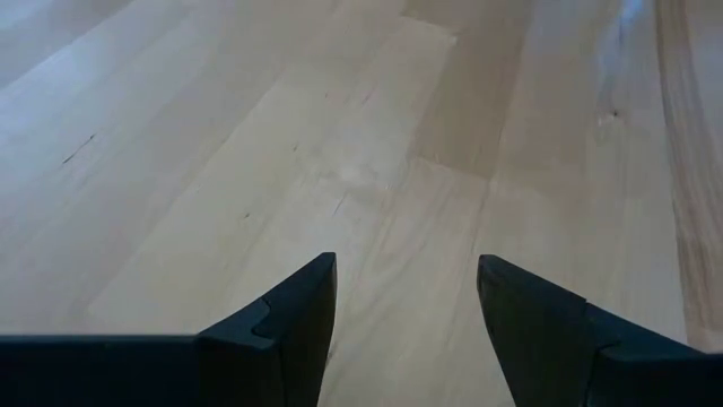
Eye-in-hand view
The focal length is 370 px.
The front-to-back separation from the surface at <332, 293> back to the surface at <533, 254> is 7.5 centimeters.
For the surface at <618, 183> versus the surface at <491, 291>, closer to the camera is the surface at <491, 291>.
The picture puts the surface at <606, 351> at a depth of 5.6 centimeters.
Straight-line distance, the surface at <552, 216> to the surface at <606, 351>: 14.0 centimeters.
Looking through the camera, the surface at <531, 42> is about 26.3 centimeters away.
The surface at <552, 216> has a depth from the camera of 18.2 centimeters.
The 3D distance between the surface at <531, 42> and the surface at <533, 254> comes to 17.5 centimeters.
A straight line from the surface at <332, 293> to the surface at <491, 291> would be 4.1 centimeters long.
